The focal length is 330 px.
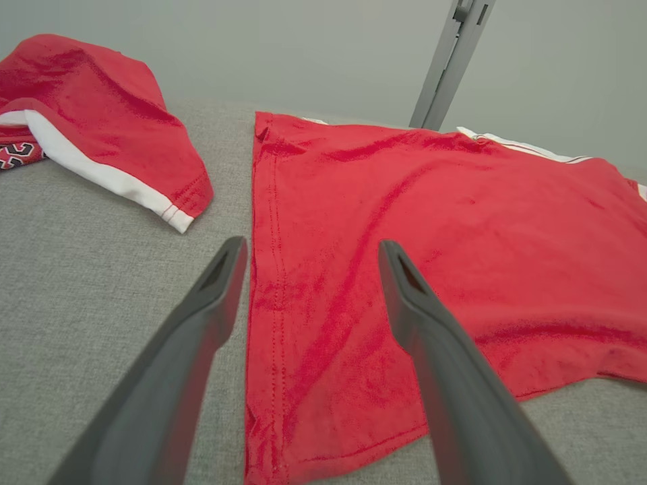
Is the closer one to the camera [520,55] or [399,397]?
[399,397]

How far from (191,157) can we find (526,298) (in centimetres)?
23.7

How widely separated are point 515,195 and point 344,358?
236mm

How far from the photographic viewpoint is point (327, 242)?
0.707 feet

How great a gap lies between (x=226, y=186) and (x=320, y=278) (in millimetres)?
108

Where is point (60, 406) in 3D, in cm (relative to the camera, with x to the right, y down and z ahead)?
(-11.1, 7.0, 13.0)

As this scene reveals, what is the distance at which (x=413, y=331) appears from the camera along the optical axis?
8.0 cm

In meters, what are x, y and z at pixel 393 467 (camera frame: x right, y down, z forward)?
(0.030, 0.096, 0.144)

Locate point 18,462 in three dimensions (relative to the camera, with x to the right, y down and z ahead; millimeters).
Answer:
(-118, 86, 116)

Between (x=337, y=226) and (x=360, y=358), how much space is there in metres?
0.092

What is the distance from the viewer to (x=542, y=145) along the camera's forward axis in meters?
0.763

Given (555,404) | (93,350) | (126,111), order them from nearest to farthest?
(93,350)
(555,404)
(126,111)

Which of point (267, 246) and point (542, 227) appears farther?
point (542, 227)

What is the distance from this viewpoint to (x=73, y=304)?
0.159 meters

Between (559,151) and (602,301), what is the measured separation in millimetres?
702

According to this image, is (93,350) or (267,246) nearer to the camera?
(93,350)

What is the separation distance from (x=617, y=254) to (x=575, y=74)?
1.931 feet

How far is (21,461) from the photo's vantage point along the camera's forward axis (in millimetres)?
116

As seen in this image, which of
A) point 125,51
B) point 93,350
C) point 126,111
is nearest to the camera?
point 93,350

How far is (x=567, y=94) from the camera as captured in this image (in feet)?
2.244

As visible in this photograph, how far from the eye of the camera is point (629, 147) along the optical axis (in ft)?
2.527

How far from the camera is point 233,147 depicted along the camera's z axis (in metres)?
0.286

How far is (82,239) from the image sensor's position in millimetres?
186
